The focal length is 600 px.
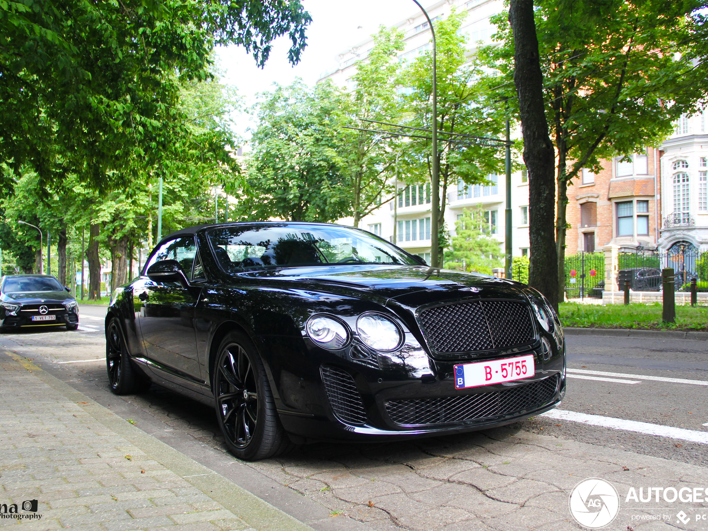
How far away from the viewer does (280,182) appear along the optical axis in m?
34.6

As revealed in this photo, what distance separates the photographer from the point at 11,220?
4304cm

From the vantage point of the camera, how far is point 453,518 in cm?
264

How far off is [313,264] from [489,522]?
2.32 m

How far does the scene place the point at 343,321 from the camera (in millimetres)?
3157

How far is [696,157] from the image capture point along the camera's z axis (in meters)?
35.6

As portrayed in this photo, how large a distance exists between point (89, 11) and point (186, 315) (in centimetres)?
660

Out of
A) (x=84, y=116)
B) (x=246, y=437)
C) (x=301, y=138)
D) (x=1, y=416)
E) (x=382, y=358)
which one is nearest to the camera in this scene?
(x=382, y=358)

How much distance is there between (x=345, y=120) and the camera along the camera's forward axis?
29.6 metres

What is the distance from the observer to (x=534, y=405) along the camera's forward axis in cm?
354

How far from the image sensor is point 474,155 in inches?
937

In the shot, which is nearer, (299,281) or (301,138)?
(299,281)

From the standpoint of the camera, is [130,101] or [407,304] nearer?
[407,304]

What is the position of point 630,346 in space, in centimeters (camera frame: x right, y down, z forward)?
(437, 128, 943)

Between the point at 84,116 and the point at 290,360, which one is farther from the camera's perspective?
the point at 84,116

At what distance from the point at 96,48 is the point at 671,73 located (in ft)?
42.4

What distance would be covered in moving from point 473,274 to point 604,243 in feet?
128

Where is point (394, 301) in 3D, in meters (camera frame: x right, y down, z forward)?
(0.22, 0.19, 3.24)

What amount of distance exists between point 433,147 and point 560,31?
7.48 m

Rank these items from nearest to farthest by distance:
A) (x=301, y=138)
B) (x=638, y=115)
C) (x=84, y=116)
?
(x=84, y=116)
(x=638, y=115)
(x=301, y=138)

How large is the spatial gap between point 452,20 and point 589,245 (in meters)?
22.3

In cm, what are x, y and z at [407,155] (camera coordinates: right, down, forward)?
(231, -478, 2592)

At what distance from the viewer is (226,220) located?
139ft
